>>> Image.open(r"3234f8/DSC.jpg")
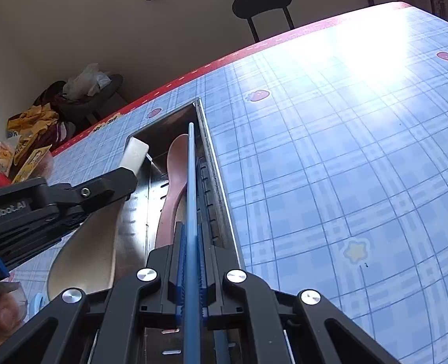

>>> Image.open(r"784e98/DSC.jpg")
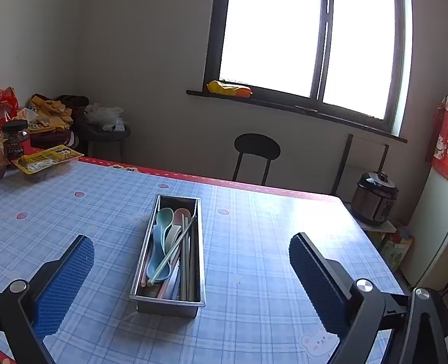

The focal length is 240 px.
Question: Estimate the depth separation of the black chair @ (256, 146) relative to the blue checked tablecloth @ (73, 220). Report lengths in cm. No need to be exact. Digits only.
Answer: 82

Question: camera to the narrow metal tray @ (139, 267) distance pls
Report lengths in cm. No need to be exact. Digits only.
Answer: 32

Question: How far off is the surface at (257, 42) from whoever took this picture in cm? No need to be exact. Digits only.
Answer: 131

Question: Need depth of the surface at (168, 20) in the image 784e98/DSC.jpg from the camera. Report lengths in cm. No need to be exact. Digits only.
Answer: 115

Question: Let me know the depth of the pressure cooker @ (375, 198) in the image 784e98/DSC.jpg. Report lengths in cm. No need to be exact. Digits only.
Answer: 117

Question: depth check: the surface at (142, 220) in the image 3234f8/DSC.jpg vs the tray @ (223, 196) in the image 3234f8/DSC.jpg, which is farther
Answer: surface at (142, 220) in the image 3234f8/DSC.jpg

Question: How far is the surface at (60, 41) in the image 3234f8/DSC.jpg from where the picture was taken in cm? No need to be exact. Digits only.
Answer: 87

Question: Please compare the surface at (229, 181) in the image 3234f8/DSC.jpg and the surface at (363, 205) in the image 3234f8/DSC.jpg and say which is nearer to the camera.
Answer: surface at (363, 205) in the image 3234f8/DSC.jpg

